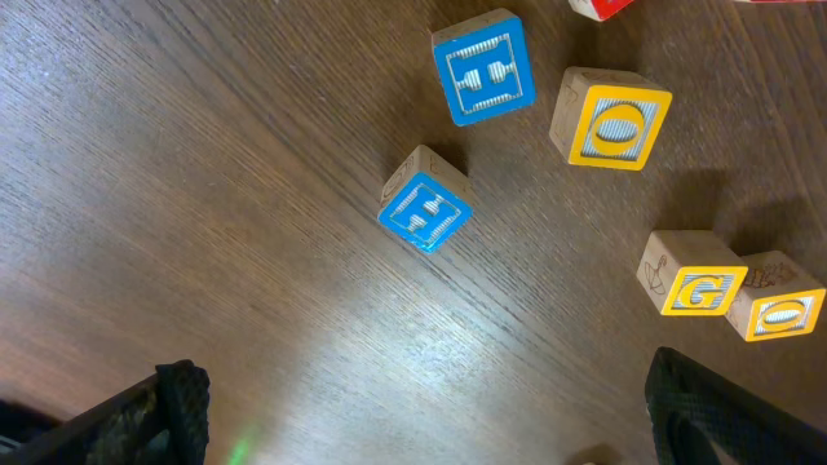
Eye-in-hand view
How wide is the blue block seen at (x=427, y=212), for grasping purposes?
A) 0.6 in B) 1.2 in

B)

